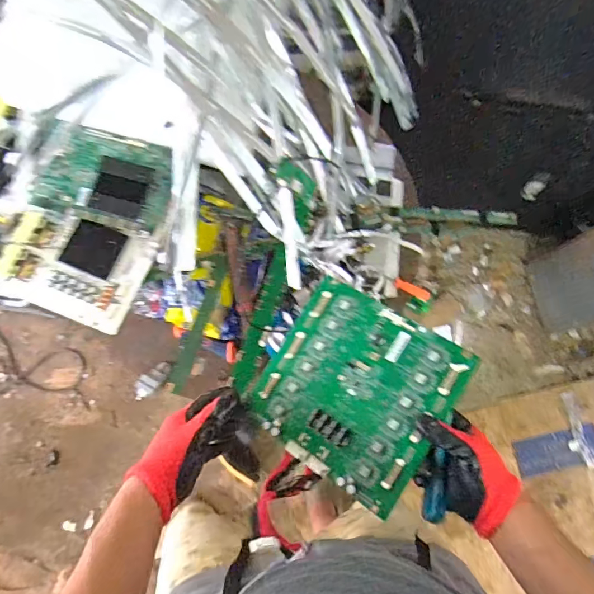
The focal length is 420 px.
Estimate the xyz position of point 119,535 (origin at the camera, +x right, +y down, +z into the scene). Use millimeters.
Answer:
(-159, 215, 384)

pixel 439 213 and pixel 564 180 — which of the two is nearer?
pixel 439 213

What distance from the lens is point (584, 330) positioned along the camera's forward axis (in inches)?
52.96

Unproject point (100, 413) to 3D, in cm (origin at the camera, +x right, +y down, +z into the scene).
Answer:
(-57.7, 34.5, 128.1)

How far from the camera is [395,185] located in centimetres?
93.1

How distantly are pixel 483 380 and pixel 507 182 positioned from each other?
61.0 centimetres

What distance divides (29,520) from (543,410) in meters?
1.52

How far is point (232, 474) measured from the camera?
1.20m

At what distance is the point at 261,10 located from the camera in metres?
0.64

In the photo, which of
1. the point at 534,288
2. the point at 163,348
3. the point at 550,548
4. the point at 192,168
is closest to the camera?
the point at 550,548

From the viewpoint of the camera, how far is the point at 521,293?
53.71 inches

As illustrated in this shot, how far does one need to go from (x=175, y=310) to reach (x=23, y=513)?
88.0cm

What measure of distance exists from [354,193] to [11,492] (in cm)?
122.9

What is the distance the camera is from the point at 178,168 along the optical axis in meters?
0.67

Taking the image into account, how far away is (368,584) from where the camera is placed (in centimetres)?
32.0

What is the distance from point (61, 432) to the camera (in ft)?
4.15

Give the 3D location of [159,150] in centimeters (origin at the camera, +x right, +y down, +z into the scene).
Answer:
(-22.2, -23.7, 71.9)

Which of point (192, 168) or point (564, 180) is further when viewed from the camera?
point (564, 180)

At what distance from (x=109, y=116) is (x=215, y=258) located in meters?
0.26

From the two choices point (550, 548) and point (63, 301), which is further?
point (63, 301)

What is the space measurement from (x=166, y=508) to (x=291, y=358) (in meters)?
0.23

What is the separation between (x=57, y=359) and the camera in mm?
1313

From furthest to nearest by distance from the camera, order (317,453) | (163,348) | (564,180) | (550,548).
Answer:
1. (564,180)
2. (163,348)
3. (317,453)
4. (550,548)
